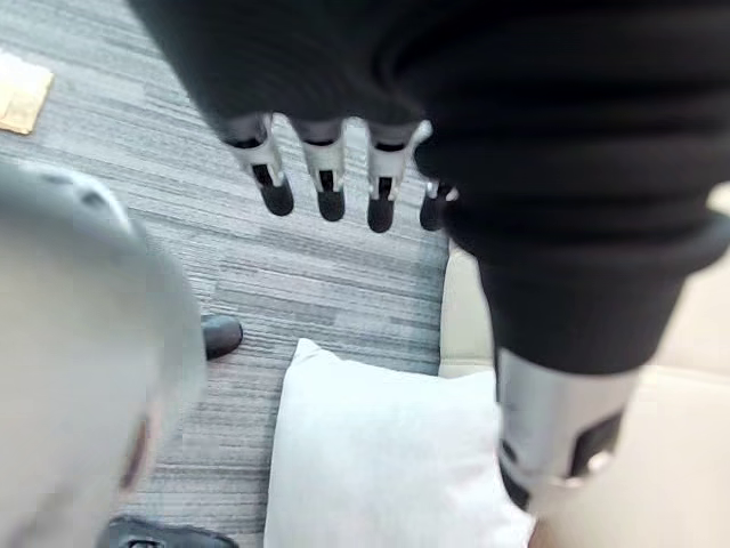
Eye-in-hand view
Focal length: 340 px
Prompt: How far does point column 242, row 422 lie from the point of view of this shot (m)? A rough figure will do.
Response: Point column 242, row 422 sits about 0.52 metres away.

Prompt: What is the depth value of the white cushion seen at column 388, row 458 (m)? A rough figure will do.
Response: Looks like 0.34 metres.

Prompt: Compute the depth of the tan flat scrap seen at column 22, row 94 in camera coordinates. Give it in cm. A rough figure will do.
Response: I'd say 49 centimetres.

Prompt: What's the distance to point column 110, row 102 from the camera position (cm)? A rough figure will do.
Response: Looks like 53 centimetres.

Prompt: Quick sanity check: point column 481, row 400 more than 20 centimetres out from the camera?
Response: Yes.

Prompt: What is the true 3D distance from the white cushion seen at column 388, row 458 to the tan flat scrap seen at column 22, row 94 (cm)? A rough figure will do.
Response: About 71 centimetres apart.

